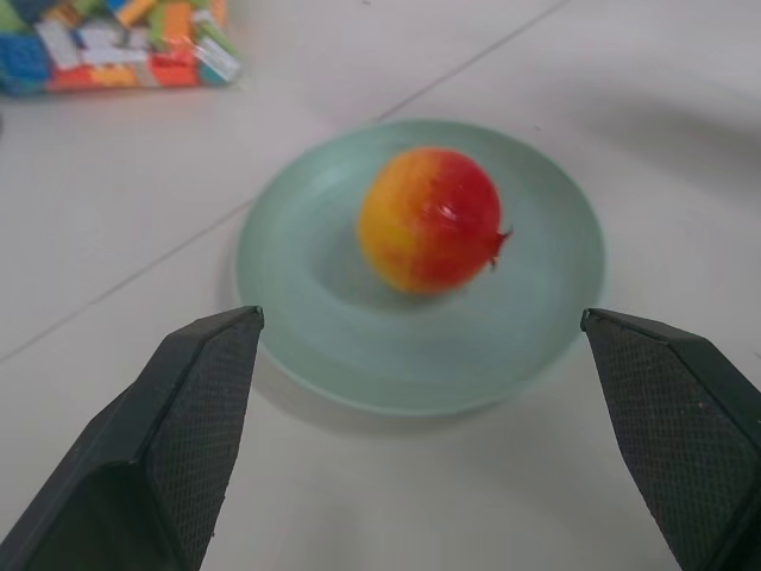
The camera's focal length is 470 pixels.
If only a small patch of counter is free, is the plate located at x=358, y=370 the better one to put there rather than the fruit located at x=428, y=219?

no

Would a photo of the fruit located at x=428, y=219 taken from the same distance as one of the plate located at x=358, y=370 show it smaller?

yes

